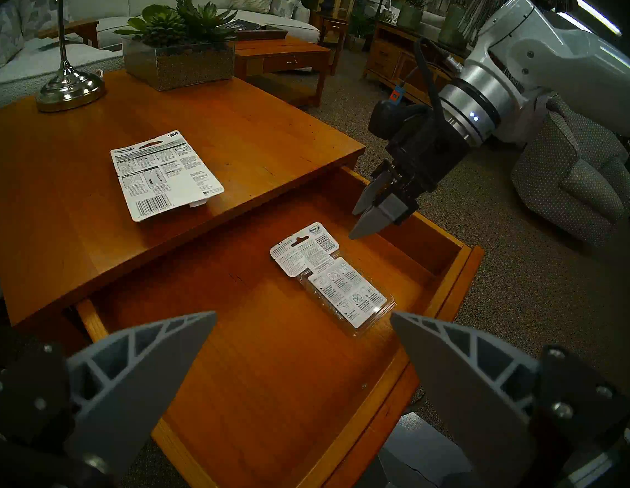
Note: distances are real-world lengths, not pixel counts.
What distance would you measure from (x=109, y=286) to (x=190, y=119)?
311mm

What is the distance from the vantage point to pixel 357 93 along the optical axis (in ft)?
8.96

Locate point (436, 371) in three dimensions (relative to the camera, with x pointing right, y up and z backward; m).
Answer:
(0.038, -0.040, -0.080)

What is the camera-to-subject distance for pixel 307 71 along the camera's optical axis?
9.328ft

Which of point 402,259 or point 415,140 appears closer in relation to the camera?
point 415,140

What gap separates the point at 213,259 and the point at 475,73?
39.5 cm

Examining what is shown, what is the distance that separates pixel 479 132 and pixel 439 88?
2.75m

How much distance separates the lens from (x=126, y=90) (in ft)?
1.59

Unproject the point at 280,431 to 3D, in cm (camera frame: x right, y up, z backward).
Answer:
(-3.5, -19.5, -26.0)

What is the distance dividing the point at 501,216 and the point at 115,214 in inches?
79.46

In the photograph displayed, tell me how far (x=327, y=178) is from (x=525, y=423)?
49.8 centimetres

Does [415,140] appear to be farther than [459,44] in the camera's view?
No

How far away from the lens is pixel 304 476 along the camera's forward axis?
0.598ft

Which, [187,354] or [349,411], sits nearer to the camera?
[187,354]

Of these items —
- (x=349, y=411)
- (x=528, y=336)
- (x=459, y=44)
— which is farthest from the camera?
(x=459, y=44)

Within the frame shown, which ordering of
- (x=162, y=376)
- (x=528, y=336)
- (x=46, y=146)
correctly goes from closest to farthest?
(x=162, y=376) < (x=46, y=146) < (x=528, y=336)

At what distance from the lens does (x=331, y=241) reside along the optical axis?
1.376 feet

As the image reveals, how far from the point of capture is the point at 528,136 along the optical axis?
233.2 centimetres

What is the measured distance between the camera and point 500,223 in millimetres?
1613

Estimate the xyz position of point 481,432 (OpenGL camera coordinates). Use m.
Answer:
(0.043, -0.048, -0.059)

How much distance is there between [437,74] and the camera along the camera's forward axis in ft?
7.76

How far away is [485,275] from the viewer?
1.27 metres

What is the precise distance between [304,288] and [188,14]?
61.0 centimetres
